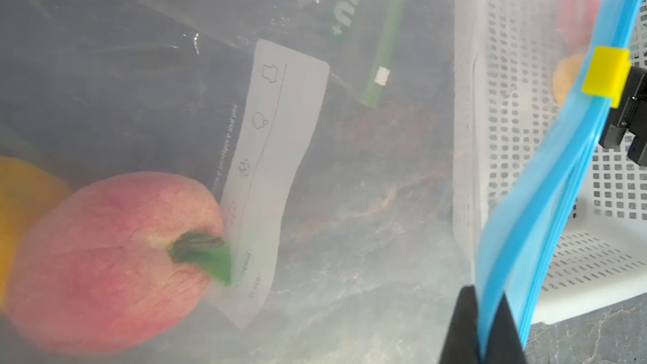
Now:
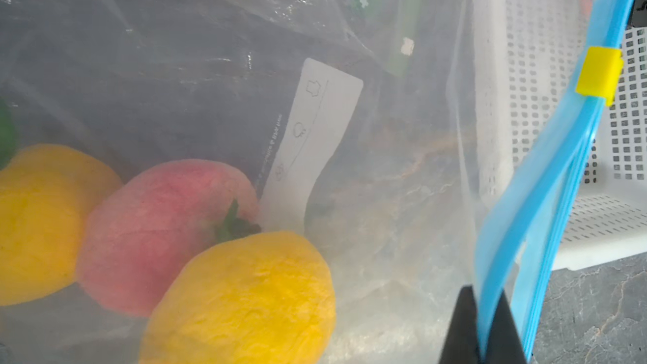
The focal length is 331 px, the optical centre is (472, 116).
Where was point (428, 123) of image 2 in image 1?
[402, 156]
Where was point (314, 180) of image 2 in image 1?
[272, 218]
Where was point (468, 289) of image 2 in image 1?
on the gripper
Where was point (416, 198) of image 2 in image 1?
[385, 236]
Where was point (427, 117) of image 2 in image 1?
[401, 149]
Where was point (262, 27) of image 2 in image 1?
[223, 50]
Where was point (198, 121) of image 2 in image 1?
[143, 153]
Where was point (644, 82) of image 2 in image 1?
hidden
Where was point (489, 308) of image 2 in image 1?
on the gripper
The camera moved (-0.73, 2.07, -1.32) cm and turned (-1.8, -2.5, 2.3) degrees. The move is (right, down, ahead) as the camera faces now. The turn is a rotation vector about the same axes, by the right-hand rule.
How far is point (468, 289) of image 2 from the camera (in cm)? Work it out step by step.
Same point in image 1: it moves with the camera, so can't triangulate
Depth ≈ 9.0 cm
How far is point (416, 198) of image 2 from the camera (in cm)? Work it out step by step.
Same point in image 1: (385, 236)
Lens distortion: small, but non-square pixels can throw off triangulation
Depth ≈ 31.4 cm
